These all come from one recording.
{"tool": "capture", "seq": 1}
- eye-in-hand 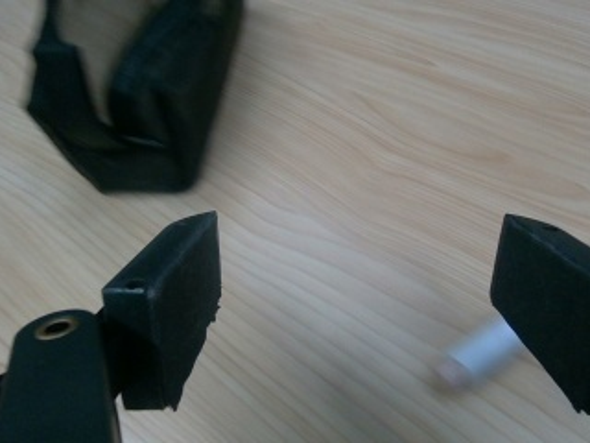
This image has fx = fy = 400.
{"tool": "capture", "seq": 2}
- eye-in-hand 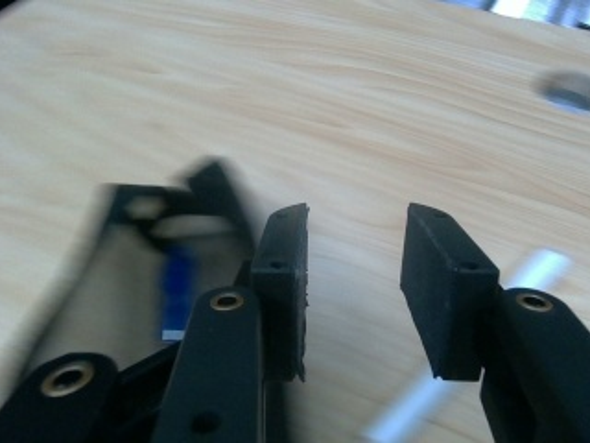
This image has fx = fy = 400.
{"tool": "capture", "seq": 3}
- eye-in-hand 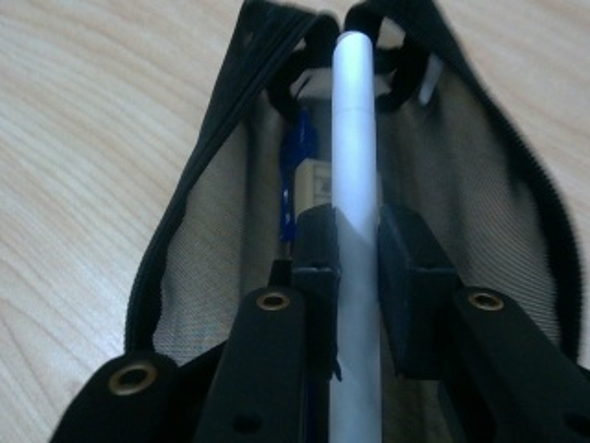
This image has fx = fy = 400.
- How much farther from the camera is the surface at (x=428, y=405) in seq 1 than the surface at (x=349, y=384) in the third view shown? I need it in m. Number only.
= 0.052
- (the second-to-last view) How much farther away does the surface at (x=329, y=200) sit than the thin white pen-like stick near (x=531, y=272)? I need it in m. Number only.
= 0.043
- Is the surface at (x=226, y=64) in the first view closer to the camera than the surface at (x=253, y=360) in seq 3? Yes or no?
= no
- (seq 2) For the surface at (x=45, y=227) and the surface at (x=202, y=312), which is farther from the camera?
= surface at (x=45, y=227)
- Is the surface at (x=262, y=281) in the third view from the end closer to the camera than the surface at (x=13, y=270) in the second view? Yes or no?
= yes
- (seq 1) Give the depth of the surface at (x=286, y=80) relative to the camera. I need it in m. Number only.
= 0.266
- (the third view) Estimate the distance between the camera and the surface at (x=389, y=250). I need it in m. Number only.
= 0.088
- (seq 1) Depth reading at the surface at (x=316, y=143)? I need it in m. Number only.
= 0.226
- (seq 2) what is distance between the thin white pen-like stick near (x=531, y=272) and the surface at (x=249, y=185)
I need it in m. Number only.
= 0.179
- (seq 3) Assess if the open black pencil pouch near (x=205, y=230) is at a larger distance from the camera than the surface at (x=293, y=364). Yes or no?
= yes
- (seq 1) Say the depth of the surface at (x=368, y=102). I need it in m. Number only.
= 0.244
